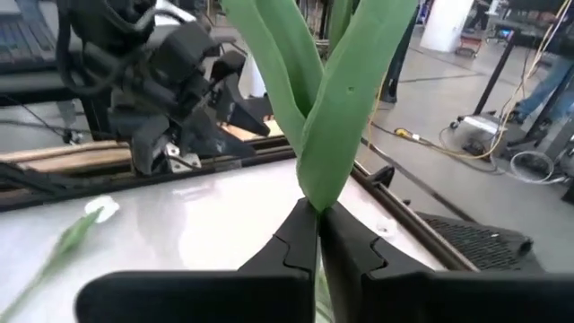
Input: Determine whether the spot at pixel (377,128) is located at a distance greater than 4.8 feet from the camera. Answer yes or no.
Output: yes
Input: Determine whether the spot at pixel (512,191) is located at a distance greater than 5 feet from the camera. Answer yes or no.
Output: yes
Input: Determine whether the spot at pixel (329,225) is located at a distance greater than 0.4 feet from the camera. Answer yes or no.
Output: no
Input: Determine whether the spot at pixel (548,210) is located at a distance greater than 10 feet from the camera. Answer yes or no.
Output: no
